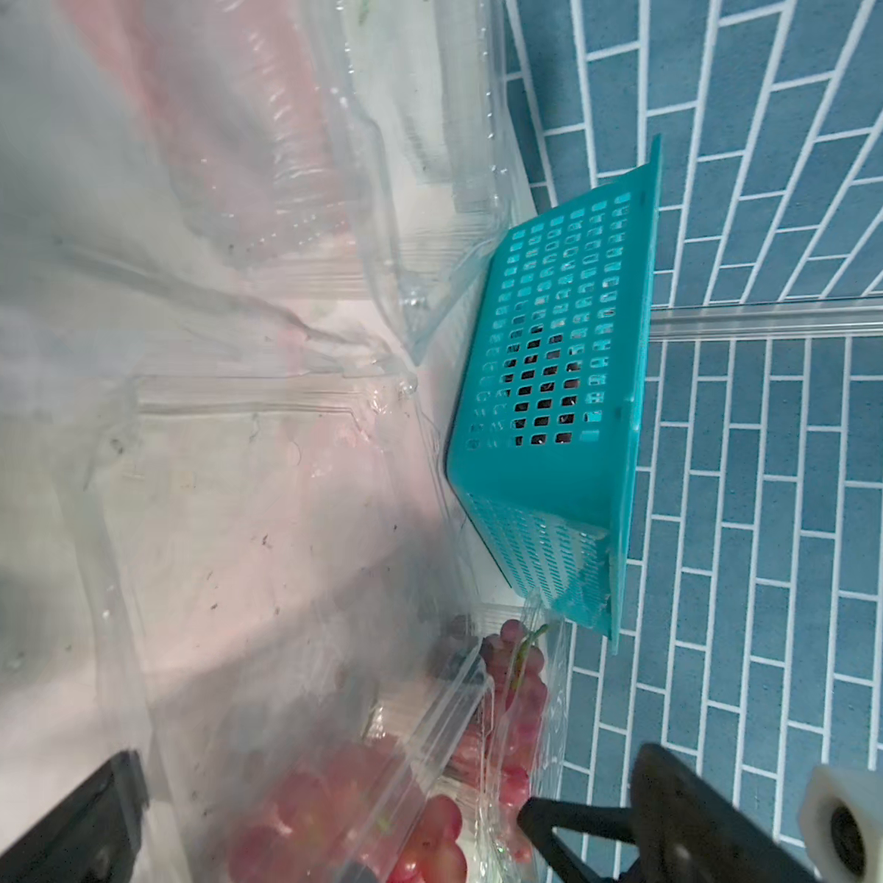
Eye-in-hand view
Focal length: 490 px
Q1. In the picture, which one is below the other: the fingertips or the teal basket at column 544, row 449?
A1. the fingertips

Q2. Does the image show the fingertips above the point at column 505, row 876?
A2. yes

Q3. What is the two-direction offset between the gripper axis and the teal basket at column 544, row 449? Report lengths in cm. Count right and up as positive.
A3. (8.3, -2.3)

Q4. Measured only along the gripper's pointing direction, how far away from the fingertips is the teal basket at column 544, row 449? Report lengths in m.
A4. 0.180

